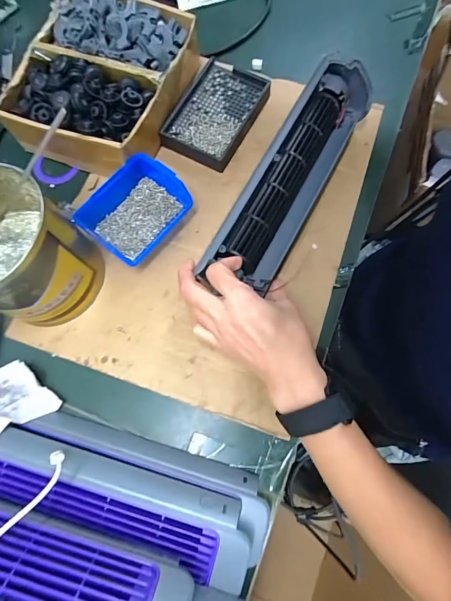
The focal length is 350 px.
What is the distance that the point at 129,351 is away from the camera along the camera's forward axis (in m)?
0.382

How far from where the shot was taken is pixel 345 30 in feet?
1.693

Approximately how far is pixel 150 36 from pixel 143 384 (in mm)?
399

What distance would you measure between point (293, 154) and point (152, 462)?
0.345 m

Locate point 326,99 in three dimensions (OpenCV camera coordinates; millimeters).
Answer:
(116, -230, 405)

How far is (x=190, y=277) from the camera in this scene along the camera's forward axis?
0.329m

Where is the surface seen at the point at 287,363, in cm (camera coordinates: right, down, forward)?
(5.1, 5.2, 29.0)

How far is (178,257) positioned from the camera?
415 millimetres

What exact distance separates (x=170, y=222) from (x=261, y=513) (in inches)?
12.33

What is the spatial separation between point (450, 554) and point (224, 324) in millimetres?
234

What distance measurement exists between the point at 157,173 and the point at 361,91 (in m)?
0.260

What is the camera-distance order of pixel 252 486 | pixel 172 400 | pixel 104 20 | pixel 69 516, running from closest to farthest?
1. pixel 69 516
2. pixel 252 486
3. pixel 172 400
4. pixel 104 20

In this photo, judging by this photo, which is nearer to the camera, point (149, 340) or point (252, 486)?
point (252, 486)

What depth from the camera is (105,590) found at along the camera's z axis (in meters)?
0.249

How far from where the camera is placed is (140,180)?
0.419 meters

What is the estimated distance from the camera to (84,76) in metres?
0.398

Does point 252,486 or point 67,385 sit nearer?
point 252,486

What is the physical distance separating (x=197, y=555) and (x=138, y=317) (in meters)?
0.229

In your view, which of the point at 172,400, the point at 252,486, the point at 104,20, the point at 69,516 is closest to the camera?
the point at 69,516

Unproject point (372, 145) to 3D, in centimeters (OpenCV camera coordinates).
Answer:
(18.7, -19.7, 44.9)

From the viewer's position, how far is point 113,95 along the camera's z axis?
15.70 inches

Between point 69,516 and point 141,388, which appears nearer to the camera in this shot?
point 69,516

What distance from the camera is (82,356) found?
0.382m
